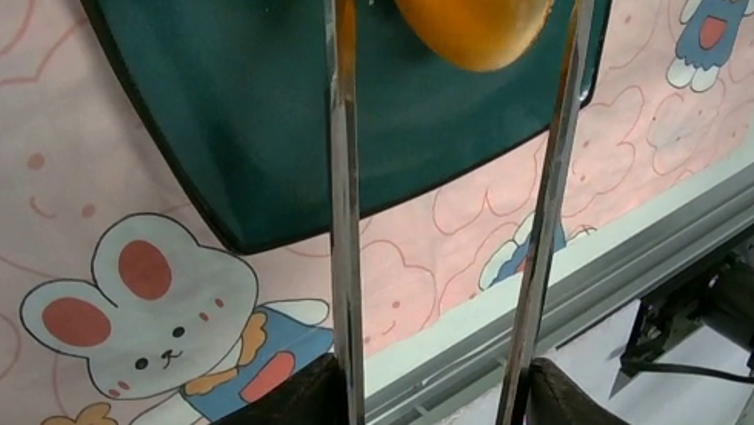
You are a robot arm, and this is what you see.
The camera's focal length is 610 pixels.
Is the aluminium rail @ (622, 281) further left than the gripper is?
No
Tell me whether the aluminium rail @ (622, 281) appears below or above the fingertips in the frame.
Above
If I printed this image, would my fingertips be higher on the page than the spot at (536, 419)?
Yes
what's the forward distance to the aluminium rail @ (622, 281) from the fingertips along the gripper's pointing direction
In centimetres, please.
21.1 cm
